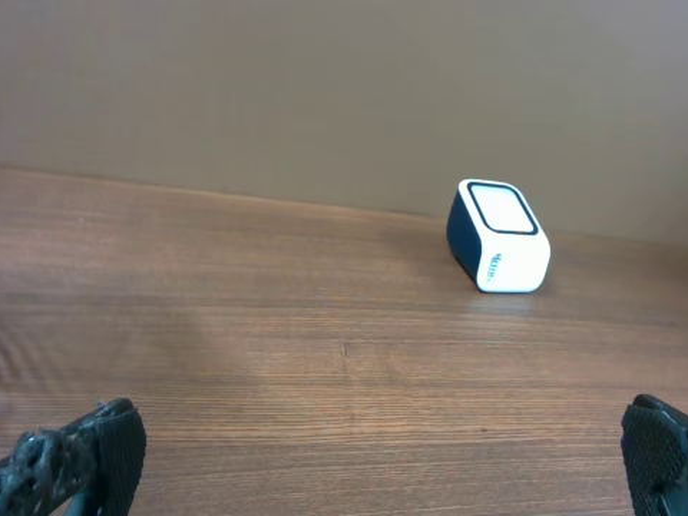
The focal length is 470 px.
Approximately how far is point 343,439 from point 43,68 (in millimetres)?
500

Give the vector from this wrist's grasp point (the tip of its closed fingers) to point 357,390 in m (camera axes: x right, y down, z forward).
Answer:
(0.003, 0.065, 0.252)

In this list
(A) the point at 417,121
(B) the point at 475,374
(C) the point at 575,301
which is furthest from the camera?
(A) the point at 417,121

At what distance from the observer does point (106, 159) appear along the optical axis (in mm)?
578

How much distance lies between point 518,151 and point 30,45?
579 mm

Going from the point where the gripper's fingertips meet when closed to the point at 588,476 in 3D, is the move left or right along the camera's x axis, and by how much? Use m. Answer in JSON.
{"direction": "right", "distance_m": 0.162}

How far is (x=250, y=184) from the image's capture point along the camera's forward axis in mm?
610

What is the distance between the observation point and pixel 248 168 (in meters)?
0.600

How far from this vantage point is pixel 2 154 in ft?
1.850

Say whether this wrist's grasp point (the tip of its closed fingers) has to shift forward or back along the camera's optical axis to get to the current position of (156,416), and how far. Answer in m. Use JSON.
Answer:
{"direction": "forward", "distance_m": 0.207}

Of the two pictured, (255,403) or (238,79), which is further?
(238,79)

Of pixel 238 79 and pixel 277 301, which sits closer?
pixel 277 301

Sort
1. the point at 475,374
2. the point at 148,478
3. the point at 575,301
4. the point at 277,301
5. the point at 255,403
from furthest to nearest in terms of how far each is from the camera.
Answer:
the point at 575,301, the point at 277,301, the point at 475,374, the point at 255,403, the point at 148,478

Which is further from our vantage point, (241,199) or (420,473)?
(241,199)

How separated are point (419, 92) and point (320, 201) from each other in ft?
0.622

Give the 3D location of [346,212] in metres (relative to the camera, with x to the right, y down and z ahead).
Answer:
(0.004, -0.060, 0.617)

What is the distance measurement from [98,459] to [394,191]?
1.899ft

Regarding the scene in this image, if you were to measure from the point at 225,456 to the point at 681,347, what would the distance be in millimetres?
471

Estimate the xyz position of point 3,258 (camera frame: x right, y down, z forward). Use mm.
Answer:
(-286, 1, 418)

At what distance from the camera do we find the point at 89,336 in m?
0.353

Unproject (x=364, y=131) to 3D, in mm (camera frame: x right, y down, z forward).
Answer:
(27, -160, 589)

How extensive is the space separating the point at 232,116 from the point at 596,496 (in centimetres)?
51.9

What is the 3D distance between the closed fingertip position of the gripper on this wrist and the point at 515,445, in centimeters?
27.3

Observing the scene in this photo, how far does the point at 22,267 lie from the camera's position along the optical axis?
41.2 centimetres

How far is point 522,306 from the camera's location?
1.597ft

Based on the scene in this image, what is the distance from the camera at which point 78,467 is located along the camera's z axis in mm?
77

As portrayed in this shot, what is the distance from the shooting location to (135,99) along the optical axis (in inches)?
21.49
